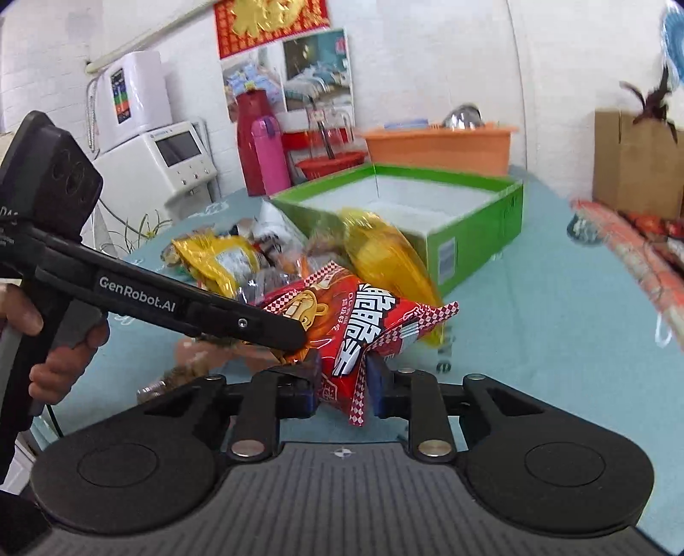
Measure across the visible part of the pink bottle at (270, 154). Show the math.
Real size: about 6.3 cm
Edge pixels: (257, 158), (284, 152)
Size in pixels = sqrt((284 - 257)^2 + (158 - 152)^2) = 28 px
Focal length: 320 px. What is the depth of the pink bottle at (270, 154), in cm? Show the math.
Depth = focal length * real size / size in pixels = 320 * 6.3 / 28 = 72.0 cm
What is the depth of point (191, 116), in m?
0.883
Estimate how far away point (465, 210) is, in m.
0.423
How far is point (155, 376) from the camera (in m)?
0.243
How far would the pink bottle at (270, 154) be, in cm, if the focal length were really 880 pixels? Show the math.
Depth = focal length * real size / size in pixels = 880 * 6.3 / 28 = 198.0 cm
